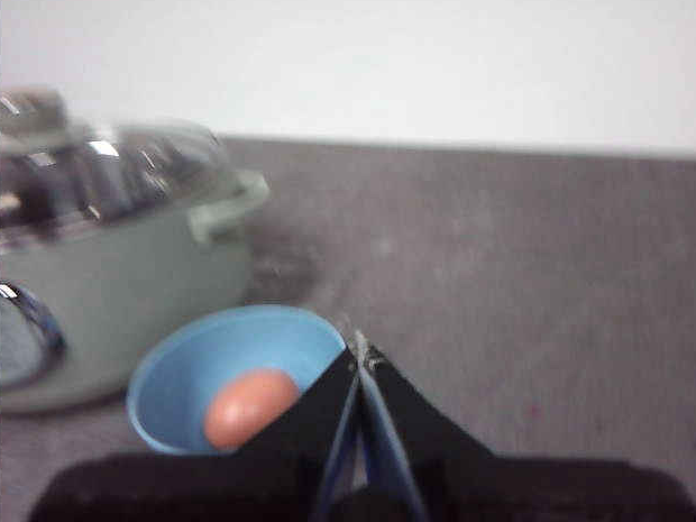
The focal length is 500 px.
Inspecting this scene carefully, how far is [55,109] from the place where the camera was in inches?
13.54

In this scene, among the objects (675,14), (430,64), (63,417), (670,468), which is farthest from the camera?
(430,64)

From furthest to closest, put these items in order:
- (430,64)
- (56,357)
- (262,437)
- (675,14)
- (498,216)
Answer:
(430,64) > (675,14) > (498,216) > (56,357) > (262,437)

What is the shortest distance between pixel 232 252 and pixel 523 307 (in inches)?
9.19

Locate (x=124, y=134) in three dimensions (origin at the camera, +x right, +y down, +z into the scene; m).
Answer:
(-0.193, -0.110, 0.445)

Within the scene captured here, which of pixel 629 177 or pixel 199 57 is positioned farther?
pixel 199 57

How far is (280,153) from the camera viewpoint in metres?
0.789

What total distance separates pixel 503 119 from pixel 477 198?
200mm

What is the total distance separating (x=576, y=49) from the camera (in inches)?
25.65

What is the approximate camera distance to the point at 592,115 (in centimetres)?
68.5

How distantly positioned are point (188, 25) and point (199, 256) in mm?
626

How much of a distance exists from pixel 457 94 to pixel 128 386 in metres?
0.596

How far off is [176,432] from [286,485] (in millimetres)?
268

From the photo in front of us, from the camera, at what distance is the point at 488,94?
2.356ft

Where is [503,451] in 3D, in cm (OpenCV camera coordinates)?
(9.0, 11.0, 29.2)

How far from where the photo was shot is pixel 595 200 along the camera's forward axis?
562 millimetres

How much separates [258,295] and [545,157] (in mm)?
454

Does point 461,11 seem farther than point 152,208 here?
Yes

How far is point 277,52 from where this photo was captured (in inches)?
31.15

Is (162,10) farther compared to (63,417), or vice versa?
(162,10)

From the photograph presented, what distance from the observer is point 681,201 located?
21.38 inches

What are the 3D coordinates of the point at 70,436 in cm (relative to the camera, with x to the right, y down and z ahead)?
(-17.6, 11.1, 32.7)

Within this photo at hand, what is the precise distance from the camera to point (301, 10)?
0.747 meters
